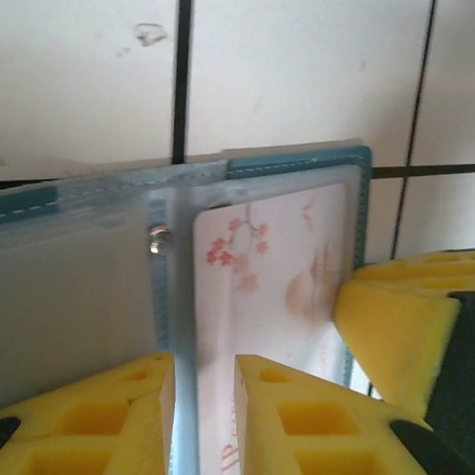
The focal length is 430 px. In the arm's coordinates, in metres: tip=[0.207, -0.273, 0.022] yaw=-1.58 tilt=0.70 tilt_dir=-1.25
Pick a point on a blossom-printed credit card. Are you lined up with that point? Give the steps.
Blossom-printed credit card: pixel (269, 267)
Going straight down, the gripper lands at: (171, 348)
Offset right in the picture ~ 0.034 m
Offset up in the picture ~ 0.013 m
Picture right, in the arm's axes = (cos(yaw), sin(yaw)) = (cos(-1.58), sin(-1.58)) = (-0.009, -1.000)
Picture up, in the arm's axes = (-sin(yaw), cos(yaw)) = (1.000, -0.009)
Move = offset right * picture right + offset up * picture up = 0.034 * (-0.009, -1.000) + 0.013 * (1.000, -0.009) = (0.013, -0.034) m
Target = tip + move = (0.207, -0.273) + (0.013, -0.034) = (0.220, -0.307) m
Distance to move = sqrt(0.013**2 + (-0.034)**2) = 0.036 m
Lined up (within 0.02 m)? 0.036 >= 0.02, so no
